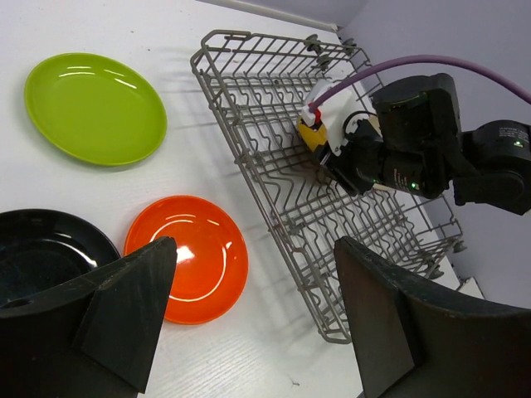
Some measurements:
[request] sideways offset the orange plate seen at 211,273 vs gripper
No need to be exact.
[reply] 6 centimetres to the left
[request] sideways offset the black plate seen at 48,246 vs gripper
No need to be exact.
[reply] 20 centimetres to the left
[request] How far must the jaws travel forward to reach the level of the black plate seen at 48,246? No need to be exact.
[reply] 8 centimetres
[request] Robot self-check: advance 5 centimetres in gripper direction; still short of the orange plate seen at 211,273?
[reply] yes
